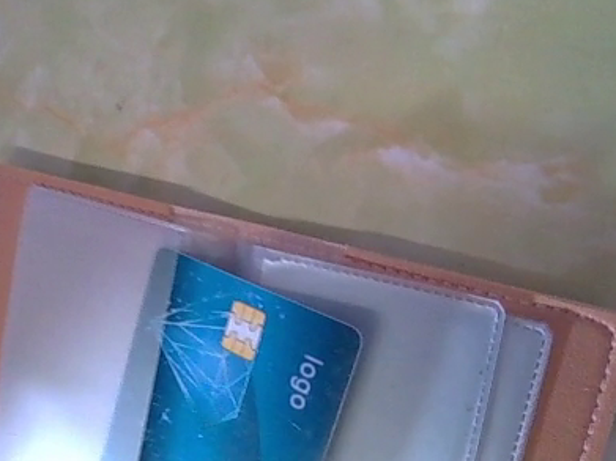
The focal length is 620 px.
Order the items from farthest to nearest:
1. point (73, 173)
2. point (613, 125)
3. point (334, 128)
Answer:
point (73, 173) > point (334, 128) > point (613, 125)

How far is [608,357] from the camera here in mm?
114

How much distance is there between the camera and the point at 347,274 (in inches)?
5.09

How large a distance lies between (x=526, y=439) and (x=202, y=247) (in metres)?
0.081

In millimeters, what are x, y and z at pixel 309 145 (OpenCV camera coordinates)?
(1, -19, 140)

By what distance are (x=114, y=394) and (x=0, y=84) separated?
9.2 cm

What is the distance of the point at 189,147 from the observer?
15.2 cm

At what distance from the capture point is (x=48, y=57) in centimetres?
17.0

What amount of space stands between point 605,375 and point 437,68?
0.071 metres

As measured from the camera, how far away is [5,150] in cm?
17.5

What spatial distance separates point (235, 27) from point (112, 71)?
3.6cm

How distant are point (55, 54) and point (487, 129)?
0.378 feet

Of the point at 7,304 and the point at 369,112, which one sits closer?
the point at 369,112

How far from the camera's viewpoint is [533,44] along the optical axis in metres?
0.123

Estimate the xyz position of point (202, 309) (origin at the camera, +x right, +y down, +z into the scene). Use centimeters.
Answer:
(-2.4, 1.8, 14.0)

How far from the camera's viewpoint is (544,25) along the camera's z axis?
0.400ft

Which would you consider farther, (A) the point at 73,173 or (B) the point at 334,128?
(A) the point at 73,173

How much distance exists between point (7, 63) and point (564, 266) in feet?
0.506

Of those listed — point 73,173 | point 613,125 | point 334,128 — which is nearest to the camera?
point 613,125

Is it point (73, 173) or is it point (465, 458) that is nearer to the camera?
point (465, 458)

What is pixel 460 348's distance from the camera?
0.122m

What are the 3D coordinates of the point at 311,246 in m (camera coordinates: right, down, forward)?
(0.001, 0.004, 0.135)

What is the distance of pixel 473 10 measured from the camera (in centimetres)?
12.7
